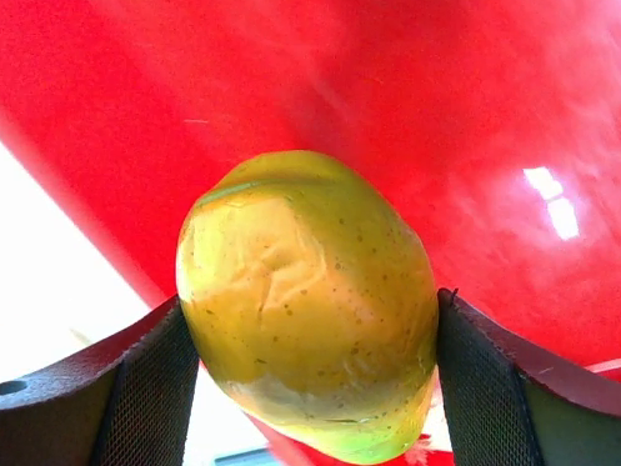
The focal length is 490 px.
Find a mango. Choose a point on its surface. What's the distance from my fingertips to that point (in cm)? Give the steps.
Where the fingertips would meet: pixel (315, 327), depth ≈ 14.9 cm
Mango: pixel (308, 369), depth ≈ 11.6 cm
Forward = object depth − fingertip depth = 11.6 − 14.9 = -3.3 cm
Right of the fingertips ≈ -0.1 cm
Down from the fingertips ≈ 0.6 cm
Total distance = √(forward² + right² + down²) = √((-3.3)² + (-0.1)² + 0.6²) = 3.4 cm
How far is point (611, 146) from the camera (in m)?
0.158
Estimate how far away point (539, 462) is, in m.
0.072
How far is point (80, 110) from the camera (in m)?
0.169
